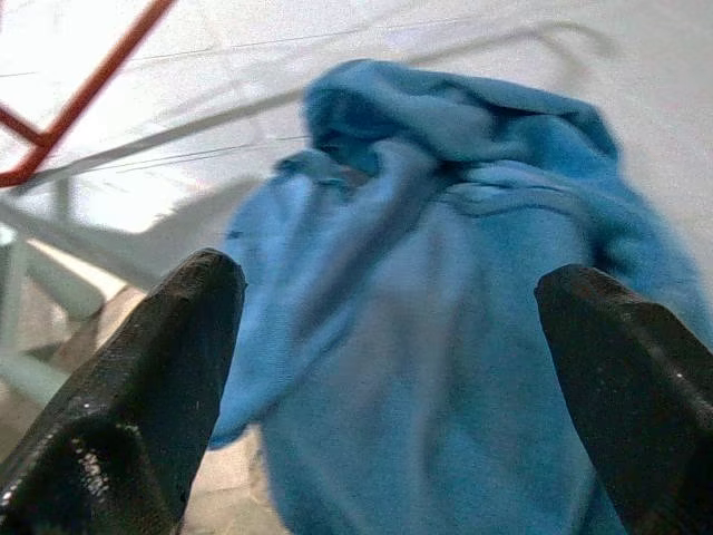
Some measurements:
Question: Compute the depth of the blue garment at pixel [446, 280] in camera coordinates. A rough figure will do.
Answer: approximately 0.16 metres

Question: From the spot at pixel [519, 138], how far is the blue garment at pixel [446, 280]? A rough figure will do.
Answer: approximately 0.08 metres

Question: is the camera less than 0.16 metres away from the spot at pixel [37, 187]
Write 1 for yes and 0 for no.
Answer: 0

Question: Would you say the spot at pixel [519, 138] or the spot at pixel [666, 319] is farther from the camera?
Answer: the spot at pixel [519, 138]

